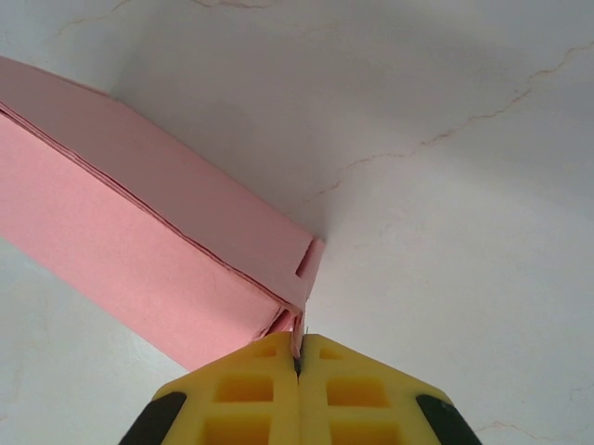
[INFO] the paper box at (190, 260) sideways distance from gripper: left 32 mm
[INFO] end effector to the paper box at (190, 260) axial: 21 mm
[INFO] TCP vertical move in camera frame for the paper box at (190, 260): up
